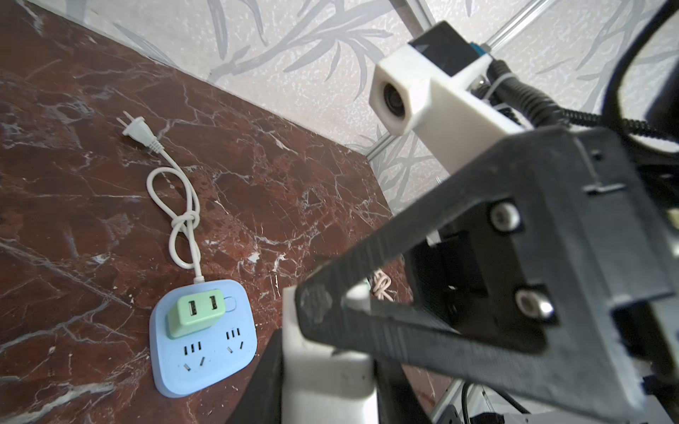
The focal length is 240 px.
- Which lies at the greater depth: the point at 94,274 or the point at 594,53?
= point at 594,53
- Distance between the point at 127,385 and the point at 371,16 please
[cm] No need to be exact.
= 71
- How distant is the point at 273,94 from the point at 359,40, in cm? No need to be exact.
= 25
- Work out how far the point at 150,343 is from the point at 94,274. [cm] No need to be exact.
= 9
- How far away from the viewer does the point at 273,94 sit, in cm? No need to be exact.
= 62
